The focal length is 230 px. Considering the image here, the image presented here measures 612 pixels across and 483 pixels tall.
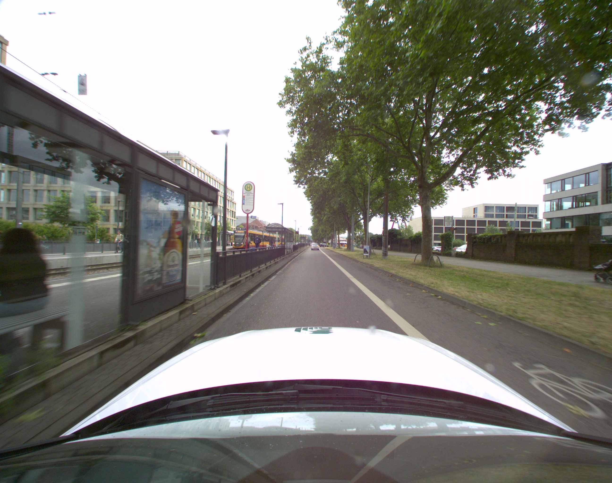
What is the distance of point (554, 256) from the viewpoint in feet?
49.0

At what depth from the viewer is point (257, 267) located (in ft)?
34.5

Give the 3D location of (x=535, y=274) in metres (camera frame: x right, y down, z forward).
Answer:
(11.04, 1.68, 11.22)

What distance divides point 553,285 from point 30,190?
77.5m

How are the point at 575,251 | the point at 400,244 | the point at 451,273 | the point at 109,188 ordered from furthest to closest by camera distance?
the point at 400,244, the point at 575,251, the point at 451,273, the point at 109,188

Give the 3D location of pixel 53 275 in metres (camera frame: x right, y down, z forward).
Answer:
(-2.87, 0.38, 2.56)

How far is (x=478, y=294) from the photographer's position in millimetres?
6275

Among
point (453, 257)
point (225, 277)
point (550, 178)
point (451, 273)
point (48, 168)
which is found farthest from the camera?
point (550, 178)

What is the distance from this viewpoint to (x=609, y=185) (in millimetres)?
38934

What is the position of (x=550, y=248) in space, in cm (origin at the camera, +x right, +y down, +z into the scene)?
(1591, 58, 1514)

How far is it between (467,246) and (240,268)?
23.7 meters

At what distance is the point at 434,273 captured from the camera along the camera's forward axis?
1056 centimetres

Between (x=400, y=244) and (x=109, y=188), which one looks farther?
(x=400, y=244)

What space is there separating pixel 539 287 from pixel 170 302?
35.5 ft

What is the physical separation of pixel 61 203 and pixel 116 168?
65.8m

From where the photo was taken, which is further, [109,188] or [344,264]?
[344,264]

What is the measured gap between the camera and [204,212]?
5371mm

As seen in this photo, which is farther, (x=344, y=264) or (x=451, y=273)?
(x=344, y=264)

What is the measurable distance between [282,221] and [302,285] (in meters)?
12.4

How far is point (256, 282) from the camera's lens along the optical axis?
27.4 ft

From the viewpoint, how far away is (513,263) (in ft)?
57.3

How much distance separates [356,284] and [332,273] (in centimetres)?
307

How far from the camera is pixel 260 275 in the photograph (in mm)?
10113
